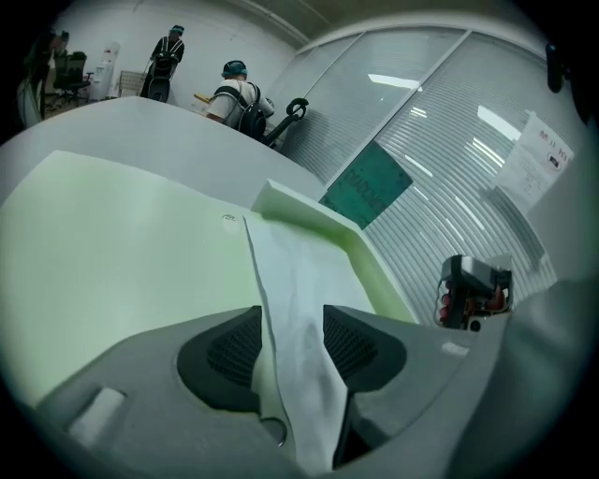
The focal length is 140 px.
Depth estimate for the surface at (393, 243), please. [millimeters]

479

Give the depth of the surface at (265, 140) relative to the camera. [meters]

1.01

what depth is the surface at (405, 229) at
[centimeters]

45

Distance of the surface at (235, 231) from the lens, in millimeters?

132

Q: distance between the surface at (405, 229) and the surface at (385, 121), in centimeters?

55

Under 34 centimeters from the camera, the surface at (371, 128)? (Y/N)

N

